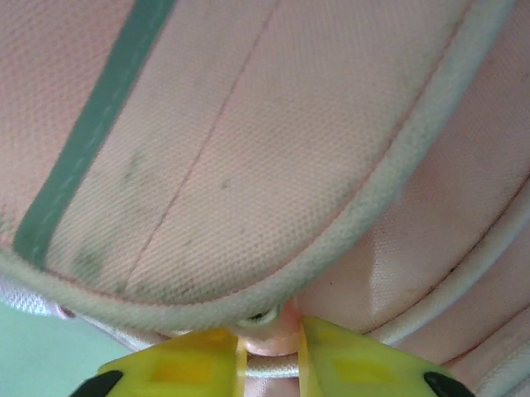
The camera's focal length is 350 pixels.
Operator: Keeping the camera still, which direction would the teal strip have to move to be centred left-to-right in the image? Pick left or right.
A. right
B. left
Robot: A
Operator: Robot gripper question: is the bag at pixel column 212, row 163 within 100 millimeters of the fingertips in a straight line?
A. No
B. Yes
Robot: B
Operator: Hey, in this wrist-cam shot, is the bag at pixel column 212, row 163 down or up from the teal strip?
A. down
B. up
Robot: A
